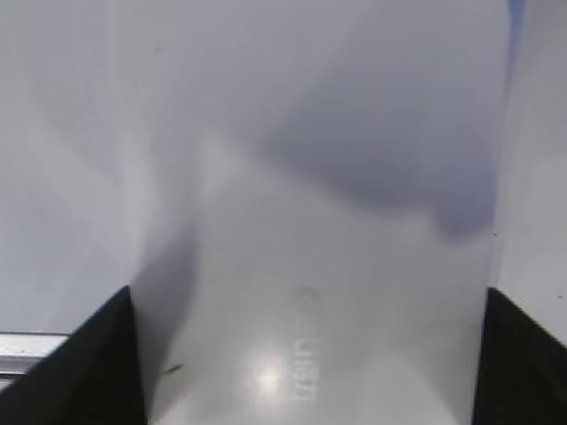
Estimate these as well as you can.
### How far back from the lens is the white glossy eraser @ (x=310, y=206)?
around 0.097 metres

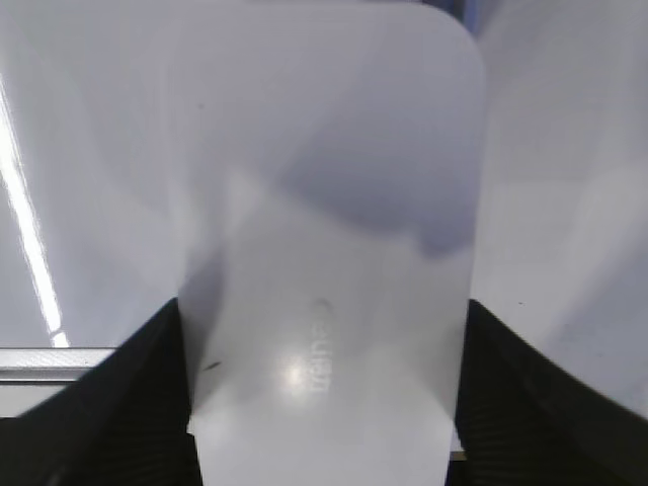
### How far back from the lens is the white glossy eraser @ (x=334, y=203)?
around 0.095 metres

